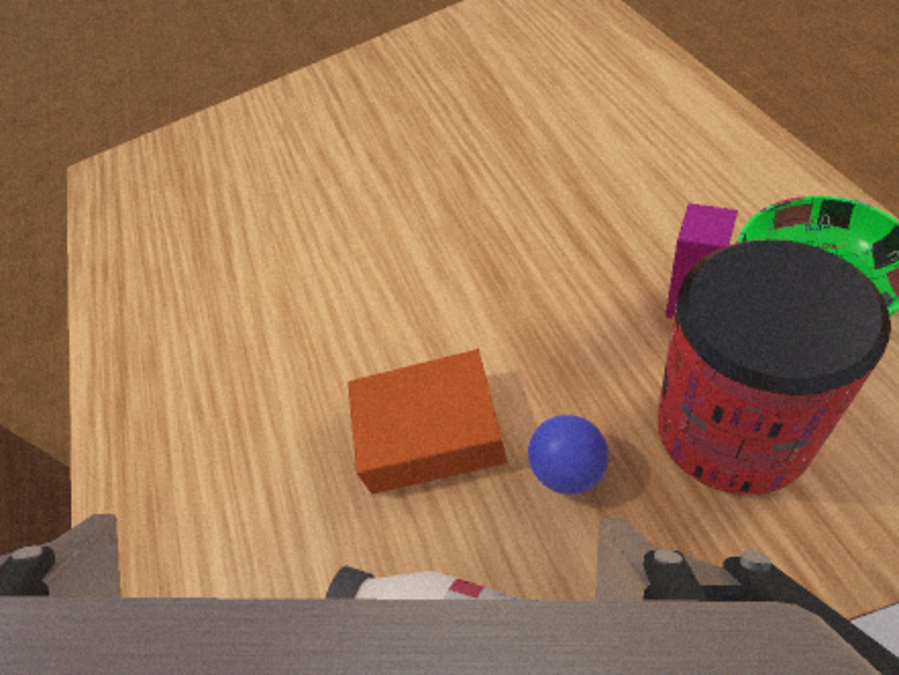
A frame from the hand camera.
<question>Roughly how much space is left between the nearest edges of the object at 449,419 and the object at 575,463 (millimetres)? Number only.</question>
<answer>13</answer>
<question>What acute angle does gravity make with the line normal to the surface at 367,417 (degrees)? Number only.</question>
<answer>0</answer>
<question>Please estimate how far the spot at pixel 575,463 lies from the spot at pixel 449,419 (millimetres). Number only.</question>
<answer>69</answer>
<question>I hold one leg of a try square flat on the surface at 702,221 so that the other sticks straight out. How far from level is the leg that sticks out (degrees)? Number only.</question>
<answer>90</answer>
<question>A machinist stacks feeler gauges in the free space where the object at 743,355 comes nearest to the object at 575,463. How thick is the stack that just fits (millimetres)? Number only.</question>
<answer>30</answer>
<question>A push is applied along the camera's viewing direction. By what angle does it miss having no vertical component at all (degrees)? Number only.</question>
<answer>55</answer>
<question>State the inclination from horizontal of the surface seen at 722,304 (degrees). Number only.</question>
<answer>0</answer>
